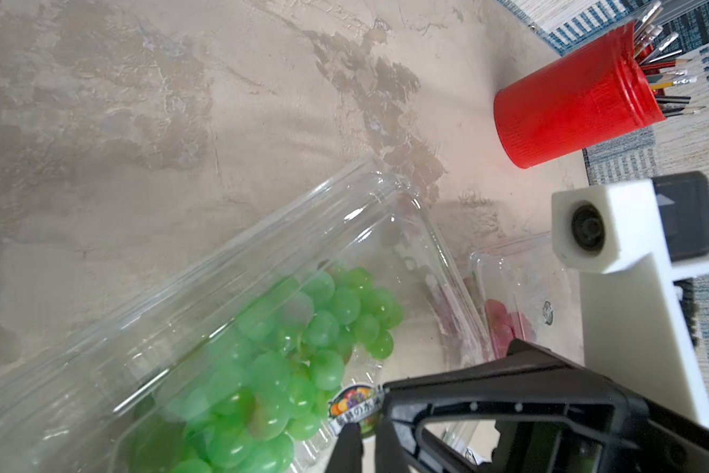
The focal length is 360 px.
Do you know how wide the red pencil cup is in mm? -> 99 millimeters.
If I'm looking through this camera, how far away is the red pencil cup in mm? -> 383 millimeters.
